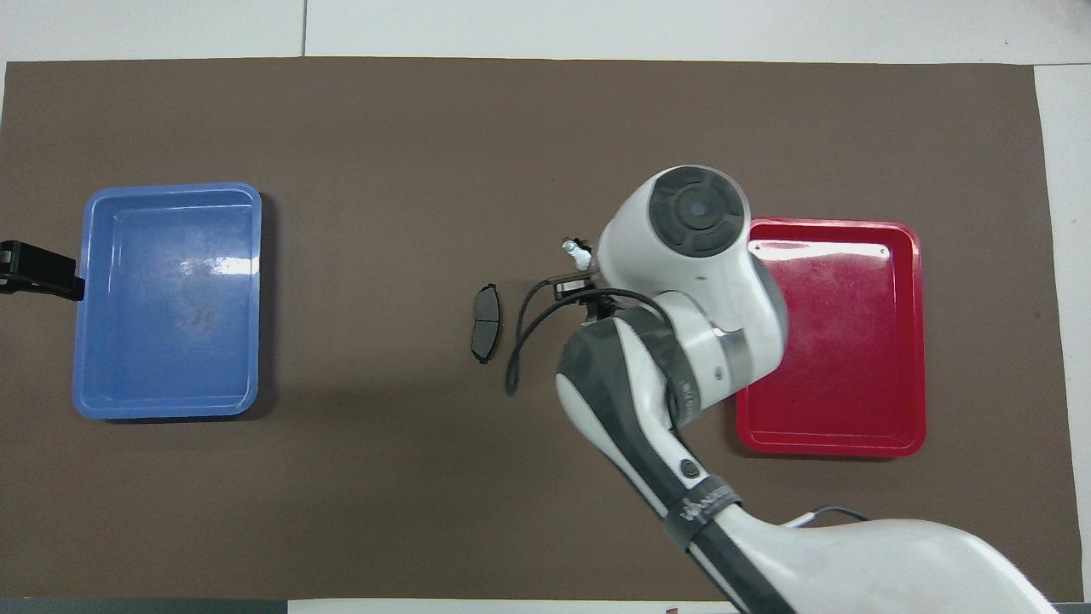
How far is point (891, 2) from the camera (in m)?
0.916
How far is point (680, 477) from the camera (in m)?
0.378
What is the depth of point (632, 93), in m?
0.890
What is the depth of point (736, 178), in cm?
87.9
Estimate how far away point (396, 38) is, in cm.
90.3
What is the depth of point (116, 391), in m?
0.841
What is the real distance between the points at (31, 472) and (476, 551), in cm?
64.1
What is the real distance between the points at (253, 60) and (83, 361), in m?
0.505
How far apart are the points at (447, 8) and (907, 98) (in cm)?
72.0
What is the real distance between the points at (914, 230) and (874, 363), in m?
0.205
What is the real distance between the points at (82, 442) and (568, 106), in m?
0.860
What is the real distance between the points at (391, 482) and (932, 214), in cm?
89.0
